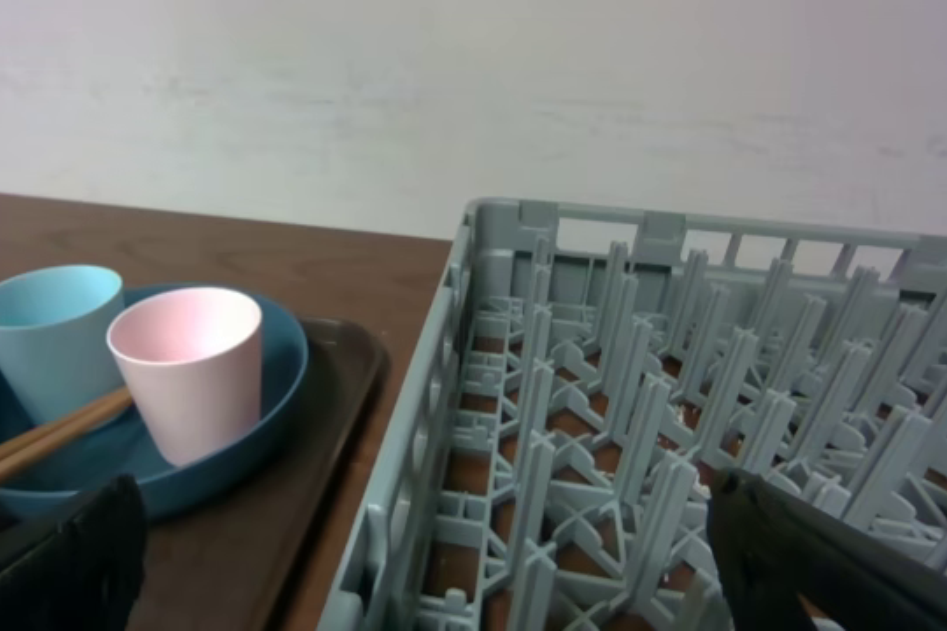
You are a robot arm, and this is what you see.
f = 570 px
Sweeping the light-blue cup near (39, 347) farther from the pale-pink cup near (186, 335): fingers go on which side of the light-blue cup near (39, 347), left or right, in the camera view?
Right.
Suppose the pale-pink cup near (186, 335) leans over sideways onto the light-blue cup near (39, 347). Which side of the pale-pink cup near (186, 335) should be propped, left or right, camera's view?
Left.
